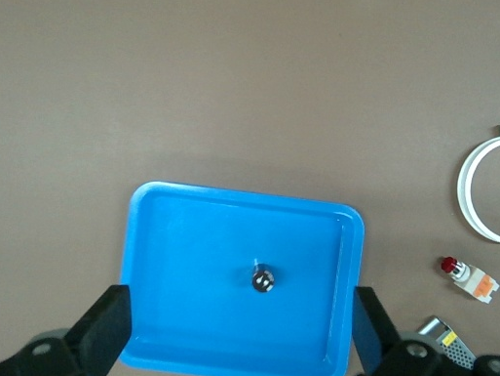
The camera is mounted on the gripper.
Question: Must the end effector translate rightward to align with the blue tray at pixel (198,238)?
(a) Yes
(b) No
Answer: (b)

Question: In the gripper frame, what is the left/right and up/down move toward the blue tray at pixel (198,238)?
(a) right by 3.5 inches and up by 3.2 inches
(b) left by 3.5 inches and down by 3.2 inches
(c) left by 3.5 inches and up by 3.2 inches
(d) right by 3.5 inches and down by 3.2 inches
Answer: (b)

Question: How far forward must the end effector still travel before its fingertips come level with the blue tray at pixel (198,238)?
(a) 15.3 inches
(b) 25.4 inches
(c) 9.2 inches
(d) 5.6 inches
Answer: (a)

